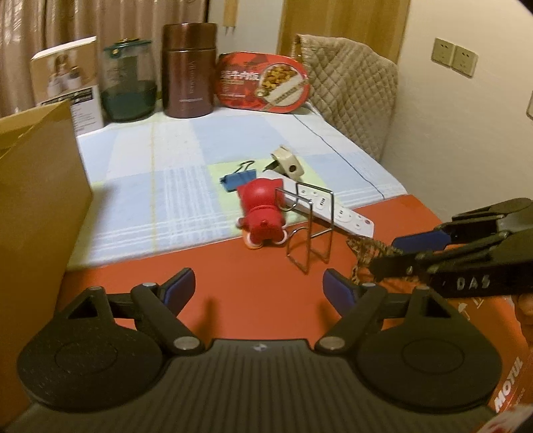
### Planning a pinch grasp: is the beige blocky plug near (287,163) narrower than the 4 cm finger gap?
Yes

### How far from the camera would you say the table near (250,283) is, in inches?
8.2 in

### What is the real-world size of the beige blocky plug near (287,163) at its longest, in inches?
1.8 in

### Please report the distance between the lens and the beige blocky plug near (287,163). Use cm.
29.2 cm

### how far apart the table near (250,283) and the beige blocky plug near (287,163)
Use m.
0.152 m

